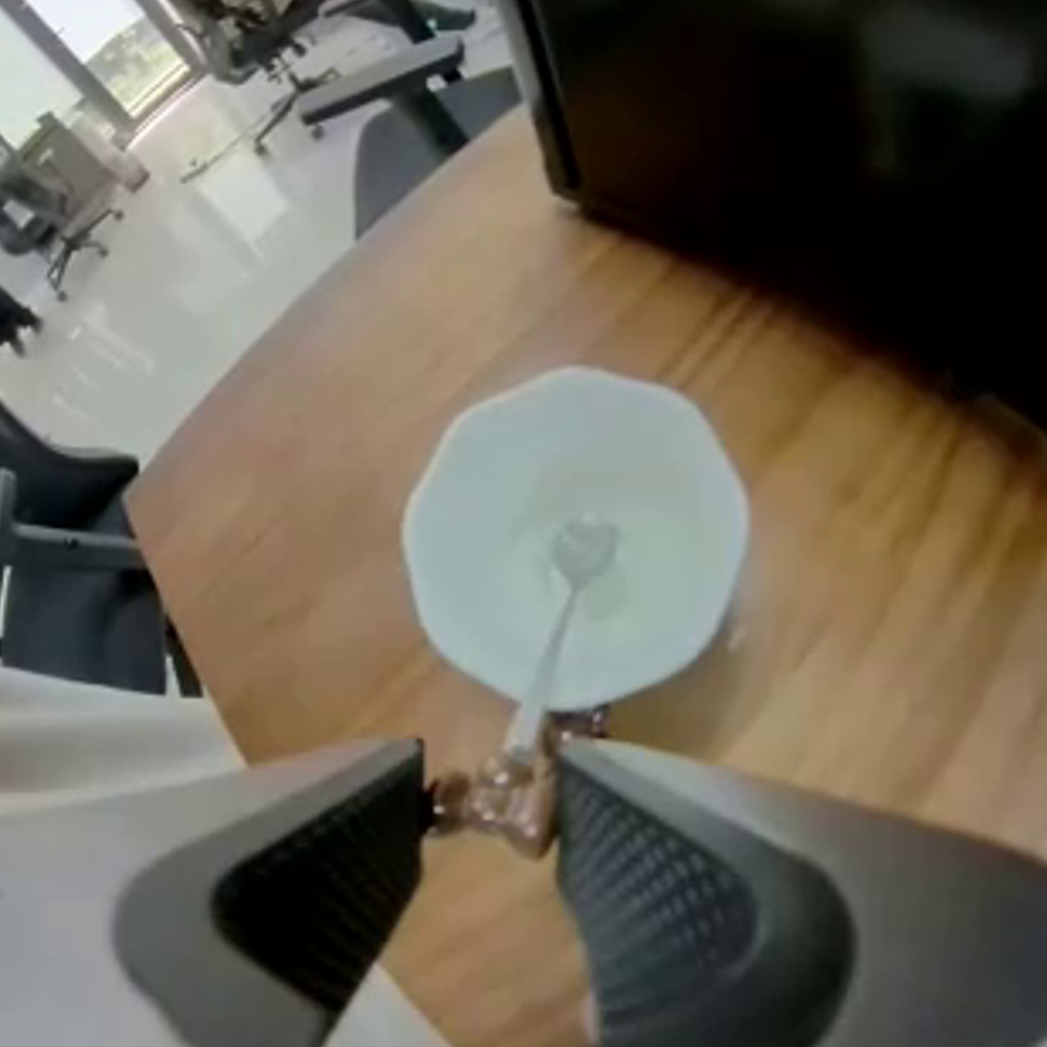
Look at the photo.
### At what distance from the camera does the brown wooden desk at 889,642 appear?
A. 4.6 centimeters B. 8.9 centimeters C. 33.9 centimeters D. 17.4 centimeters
D. 17.4 centimeters

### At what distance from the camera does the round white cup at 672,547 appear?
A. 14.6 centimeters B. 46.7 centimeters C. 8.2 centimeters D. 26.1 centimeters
A. 14.6 centimeters

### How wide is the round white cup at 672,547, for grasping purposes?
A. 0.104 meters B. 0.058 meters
A. 0.104 meters

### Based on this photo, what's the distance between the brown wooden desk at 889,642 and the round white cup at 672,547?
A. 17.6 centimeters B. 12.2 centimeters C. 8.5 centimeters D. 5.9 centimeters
B. 12.2 centimeters

